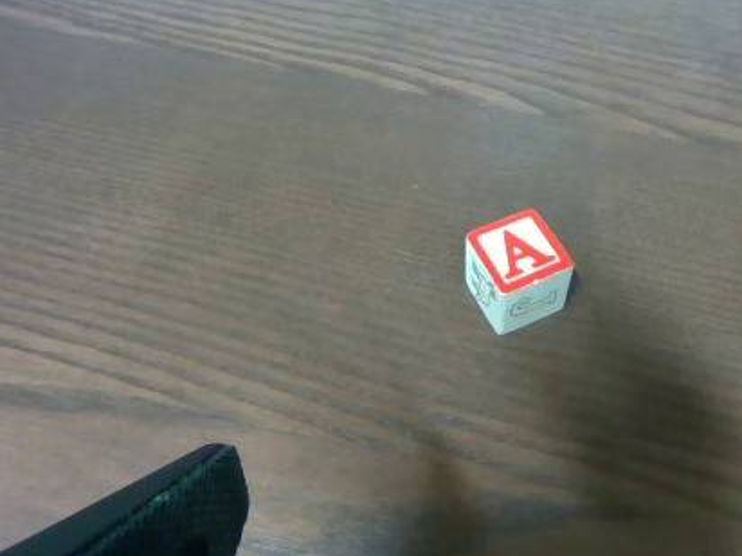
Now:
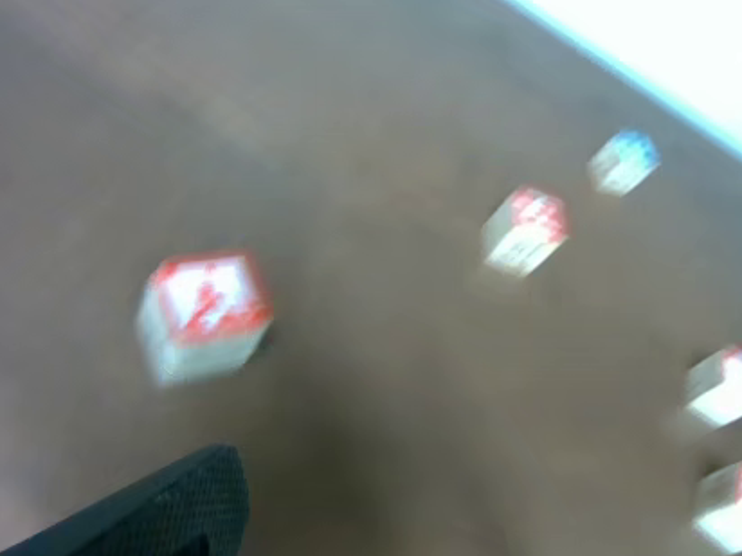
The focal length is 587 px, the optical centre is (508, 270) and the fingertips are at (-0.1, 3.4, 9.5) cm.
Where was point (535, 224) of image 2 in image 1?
out of view
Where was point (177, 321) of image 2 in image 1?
[496, 275]
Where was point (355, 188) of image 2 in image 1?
[619, 117]
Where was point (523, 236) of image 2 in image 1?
out of view
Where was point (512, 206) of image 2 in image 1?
out of view
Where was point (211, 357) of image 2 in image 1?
[532, 303]
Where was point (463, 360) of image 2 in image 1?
out of view
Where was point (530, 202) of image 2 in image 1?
out of view
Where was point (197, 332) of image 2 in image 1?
[515, 281]
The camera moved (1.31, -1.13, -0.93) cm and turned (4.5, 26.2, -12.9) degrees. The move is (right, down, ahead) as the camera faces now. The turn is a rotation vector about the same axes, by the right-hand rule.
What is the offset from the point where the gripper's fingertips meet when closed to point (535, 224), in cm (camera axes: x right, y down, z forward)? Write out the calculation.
Match in image 1: out of view, so can't triangulate
Estimated depth ≈ 32.6 cm
Right of the camera = (x - centre x) × depth / focal length = (535 - 508) × 32.6 / 587 = 1.5 cm
Down from the camera = (y - centre y) × depth / focal length = (224 - 270) × 32.6 / 587 = -2.6 cm
Offset = (right, down, depth) - fingertips = (1.5, -2.6, 32.6) - (-0.1, 3.4, 9.5) = (1.6, -6.0, 23.1) cm
Would closing now pinch that exact spot? no
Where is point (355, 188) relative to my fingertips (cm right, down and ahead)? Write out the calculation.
Match in image 1: (619, 117)
Lens distortion: small
With the camera's turn undone = (619, 117) rotated by (-4.5, -26.2, 12.9) degrees = (375, 163)
Parallax in y = 163 - 188 = -25 px
Pixels from centre = 163 - 270 = -107 px
Depth = (focal length × move down - pixels from centre × move ahead) / parallax = (587 × (-1.13) - (-107) × (-0.93)) / (-25) = (-663.31 - 99.51) / (-25) = -762.82 / (-25) = 30.5 cm
Right of the camera = (x - centre x) × depth / focal length = (355 - 508) × 30.5 / 587 = -7.9 cm
Down from the camera = (y - centre y) × depth / focal length = (188 - 270) × 30.5 / 587 = -4.3 cm
Offset = (right, down, depth) - fingertips = (-7.9, -4.3, 30.5) - (-0.1, 3.4, 9.5) = (-7.8, -7.7, 21.0) cm
Would closing now pinch that exact spot? no
